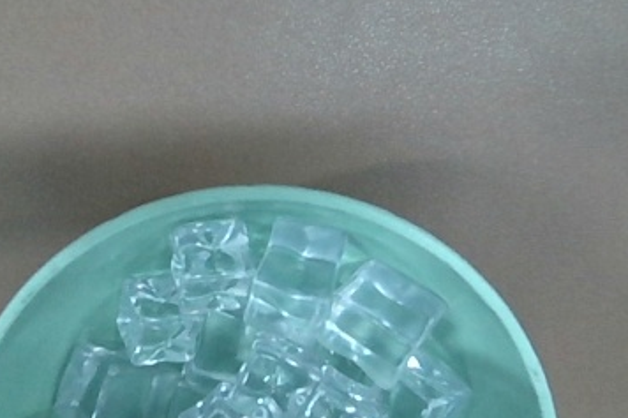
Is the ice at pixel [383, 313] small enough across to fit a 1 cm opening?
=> no
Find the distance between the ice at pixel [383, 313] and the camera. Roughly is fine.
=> about 17 cm
